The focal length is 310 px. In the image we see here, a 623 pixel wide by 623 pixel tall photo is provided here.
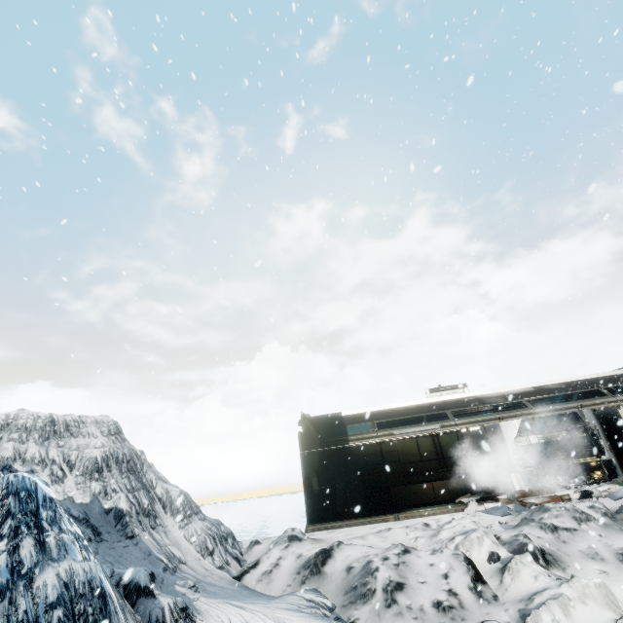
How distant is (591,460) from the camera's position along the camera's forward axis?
737 inches

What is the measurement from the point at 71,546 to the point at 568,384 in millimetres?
20721

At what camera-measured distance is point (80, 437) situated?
926 centimetres

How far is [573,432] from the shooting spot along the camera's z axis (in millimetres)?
20500

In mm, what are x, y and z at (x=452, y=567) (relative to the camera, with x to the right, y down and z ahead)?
(3336, 6059, 7387)

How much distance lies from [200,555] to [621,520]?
40.2ft

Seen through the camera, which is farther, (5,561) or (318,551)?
(318,551)

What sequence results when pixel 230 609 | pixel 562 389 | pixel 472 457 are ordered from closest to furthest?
pixel 230 609
pixel 472 457
pixel 562 389

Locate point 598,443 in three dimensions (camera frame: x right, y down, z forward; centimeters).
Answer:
(1211, 557, 1316)

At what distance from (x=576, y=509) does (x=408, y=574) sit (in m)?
5.63

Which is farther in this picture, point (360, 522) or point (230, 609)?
point (360, 522)

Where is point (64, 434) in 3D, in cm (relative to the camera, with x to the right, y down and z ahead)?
(-718, 358, 906)

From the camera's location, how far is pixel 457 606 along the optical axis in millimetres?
6371

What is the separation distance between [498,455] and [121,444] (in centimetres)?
1426

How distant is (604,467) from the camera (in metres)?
11.9

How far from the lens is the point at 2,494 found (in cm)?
506

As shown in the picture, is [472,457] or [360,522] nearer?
[360,522]

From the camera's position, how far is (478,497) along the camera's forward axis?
12125 millimetres

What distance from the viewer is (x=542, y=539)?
8.23 meters

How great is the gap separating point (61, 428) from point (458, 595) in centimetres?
1107

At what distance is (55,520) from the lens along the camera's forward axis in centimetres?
518

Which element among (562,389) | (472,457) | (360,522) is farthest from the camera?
(562,389)

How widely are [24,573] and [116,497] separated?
4229 millimetres
